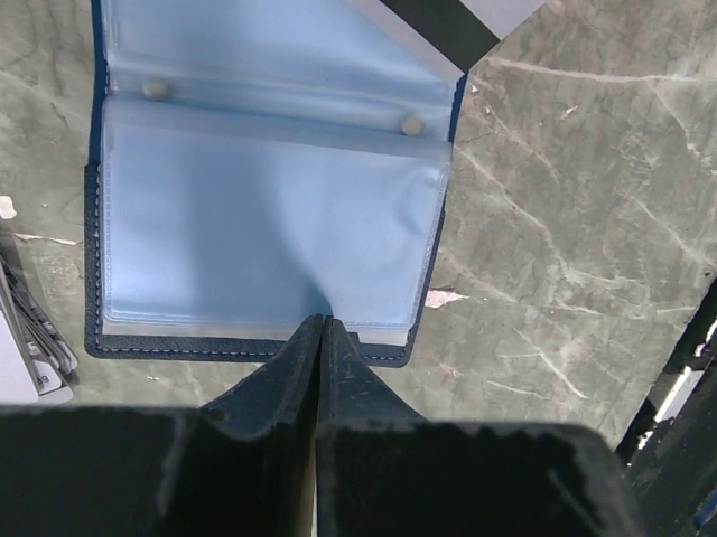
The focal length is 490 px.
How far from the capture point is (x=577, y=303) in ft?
0.623

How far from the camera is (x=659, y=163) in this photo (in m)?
0.170

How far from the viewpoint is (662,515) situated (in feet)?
0.838

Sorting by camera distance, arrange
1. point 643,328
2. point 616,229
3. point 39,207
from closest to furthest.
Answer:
point 39,207, point 616,229, point 643,328

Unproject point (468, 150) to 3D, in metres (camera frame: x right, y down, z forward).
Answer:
(0.035, -0.038, 0.157)

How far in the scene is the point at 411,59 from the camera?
13.4cm

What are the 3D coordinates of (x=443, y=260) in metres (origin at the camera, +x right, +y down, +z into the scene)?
(0.030, -0.003, 0.172)

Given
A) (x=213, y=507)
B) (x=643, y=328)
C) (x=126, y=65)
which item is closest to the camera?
(x=213, y=507)

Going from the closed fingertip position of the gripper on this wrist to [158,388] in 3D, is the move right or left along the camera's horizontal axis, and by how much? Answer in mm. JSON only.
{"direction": "left", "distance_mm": 63}

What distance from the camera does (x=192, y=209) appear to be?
0.129 metres

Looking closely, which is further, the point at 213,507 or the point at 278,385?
the point at 278,385

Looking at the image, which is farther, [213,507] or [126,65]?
[126,65]

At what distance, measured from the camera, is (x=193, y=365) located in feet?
0.567

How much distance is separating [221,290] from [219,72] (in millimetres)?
59

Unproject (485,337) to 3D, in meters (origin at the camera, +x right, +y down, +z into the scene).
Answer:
(0.049, 0.027, 0.190)

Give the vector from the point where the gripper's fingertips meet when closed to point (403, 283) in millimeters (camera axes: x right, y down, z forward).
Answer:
(25, -14, 2)

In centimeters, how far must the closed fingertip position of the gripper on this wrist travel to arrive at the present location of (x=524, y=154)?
8.7

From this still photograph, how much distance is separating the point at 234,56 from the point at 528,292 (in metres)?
0.130

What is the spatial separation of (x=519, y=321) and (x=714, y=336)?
91 millimetres

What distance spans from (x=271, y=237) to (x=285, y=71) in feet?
0.148

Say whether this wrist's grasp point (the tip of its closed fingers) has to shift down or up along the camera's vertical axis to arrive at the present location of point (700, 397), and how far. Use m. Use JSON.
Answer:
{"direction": "down", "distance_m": 0.041}

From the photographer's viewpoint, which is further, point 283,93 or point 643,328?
point 643,328

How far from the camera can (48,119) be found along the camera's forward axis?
0.132 m

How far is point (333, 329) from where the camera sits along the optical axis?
128 millimetres

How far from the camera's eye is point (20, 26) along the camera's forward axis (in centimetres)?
12.2

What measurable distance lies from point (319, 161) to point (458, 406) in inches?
4.85

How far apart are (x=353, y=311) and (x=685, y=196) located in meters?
0.129
